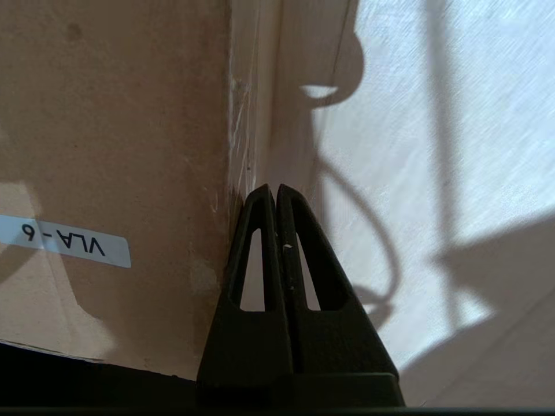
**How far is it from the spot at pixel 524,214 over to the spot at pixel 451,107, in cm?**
~9.8 cm

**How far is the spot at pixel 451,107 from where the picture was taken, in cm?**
~21.7 cm

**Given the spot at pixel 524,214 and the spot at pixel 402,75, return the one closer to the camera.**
the spot at pixel 402,75

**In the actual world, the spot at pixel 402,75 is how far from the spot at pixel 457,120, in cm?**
~4.3 cm

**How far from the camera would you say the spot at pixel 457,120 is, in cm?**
~22.1 cm

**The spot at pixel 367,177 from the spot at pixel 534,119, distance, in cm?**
~9.3 cm

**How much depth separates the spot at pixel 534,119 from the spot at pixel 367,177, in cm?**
~4.2 cm

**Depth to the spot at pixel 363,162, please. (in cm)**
~24.9 cm

